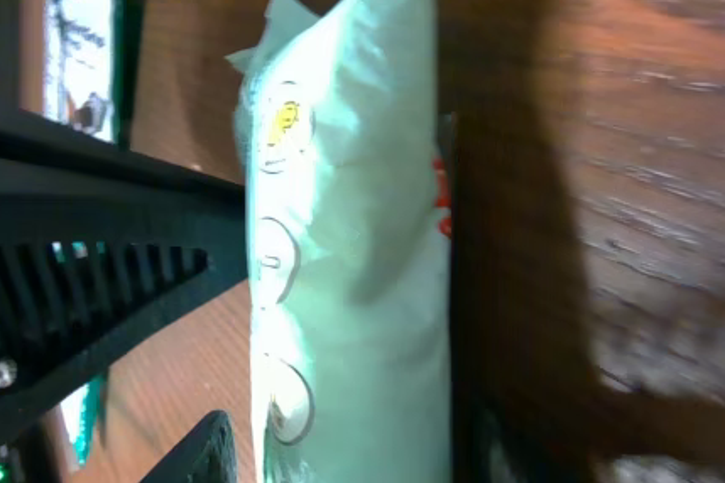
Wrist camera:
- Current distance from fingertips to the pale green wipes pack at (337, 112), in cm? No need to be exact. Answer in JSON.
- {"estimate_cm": 6}
